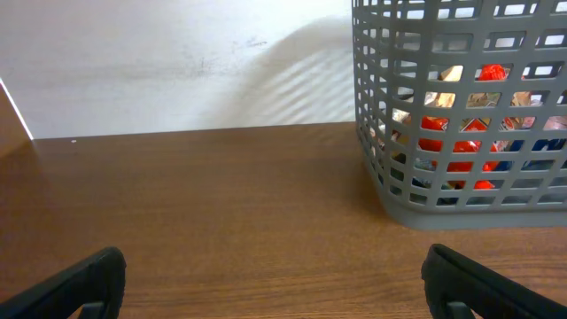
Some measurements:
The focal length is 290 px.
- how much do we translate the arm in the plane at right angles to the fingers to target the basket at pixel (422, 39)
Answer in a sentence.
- The alignment correction needed for the basket in the end effector's frame is 10.7 cm right and 5.9 cm up.
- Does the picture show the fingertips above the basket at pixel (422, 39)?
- No.
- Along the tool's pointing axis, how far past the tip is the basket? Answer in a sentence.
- The forward offset of the basket from the gripper's fingertips along the approach axis is 16.9 cm.
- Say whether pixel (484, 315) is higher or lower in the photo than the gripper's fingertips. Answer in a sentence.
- Pixel (484, 315) is lower in the photo.
